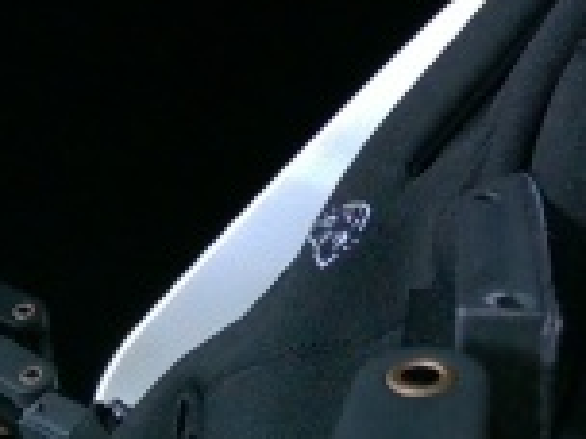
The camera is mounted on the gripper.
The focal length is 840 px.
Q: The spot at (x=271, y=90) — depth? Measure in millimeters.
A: 1044 millimeters
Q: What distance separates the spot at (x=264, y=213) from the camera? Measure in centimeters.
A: 40.4 centimeters
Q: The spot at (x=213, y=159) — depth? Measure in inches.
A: 41.7 inches
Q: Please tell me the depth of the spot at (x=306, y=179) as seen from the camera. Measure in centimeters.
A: 40.1 centimeters
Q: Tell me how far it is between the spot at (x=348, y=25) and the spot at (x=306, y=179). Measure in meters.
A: 0.670 meters
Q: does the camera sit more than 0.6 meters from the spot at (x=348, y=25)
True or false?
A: true
